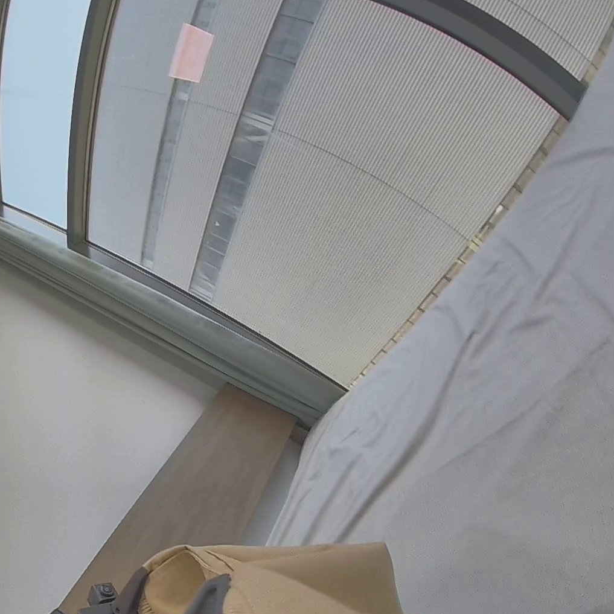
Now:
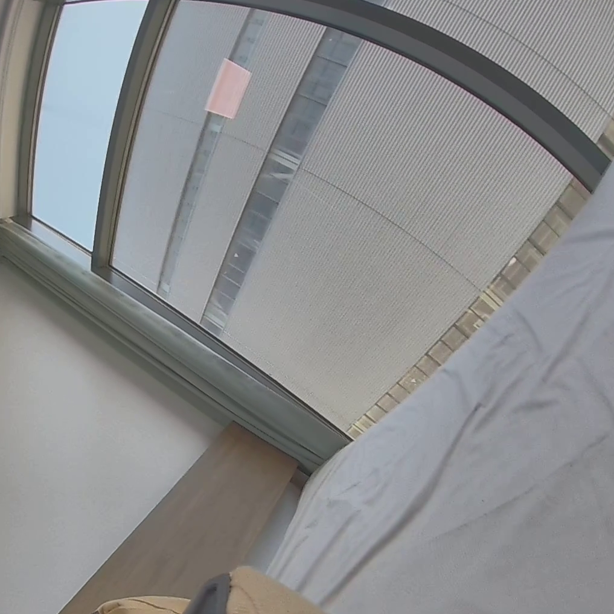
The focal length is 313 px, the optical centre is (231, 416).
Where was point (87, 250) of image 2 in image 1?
[62, 228]
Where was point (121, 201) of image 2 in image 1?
[91, 174]
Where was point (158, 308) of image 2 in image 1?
[141, 278]
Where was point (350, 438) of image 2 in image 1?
[347, 389]
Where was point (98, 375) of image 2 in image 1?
[86, 352]
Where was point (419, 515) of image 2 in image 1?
[421, 448]
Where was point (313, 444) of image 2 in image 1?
[310, 398]
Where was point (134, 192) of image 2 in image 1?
[103, 163]
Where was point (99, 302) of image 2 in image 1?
[81, 279]
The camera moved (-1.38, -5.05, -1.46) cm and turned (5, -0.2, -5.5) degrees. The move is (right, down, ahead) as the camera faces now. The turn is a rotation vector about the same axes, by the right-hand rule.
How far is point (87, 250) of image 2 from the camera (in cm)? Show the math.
Match in image 1: (62, 228)
Lens distortion: too large to triangulate
Estimated depth ≈ 168.2 cm
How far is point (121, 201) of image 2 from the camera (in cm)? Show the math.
Match in image 1: (91, 174)
Lens distortion: too large to triangulate
Estimated depth ≈ 136.3 cm
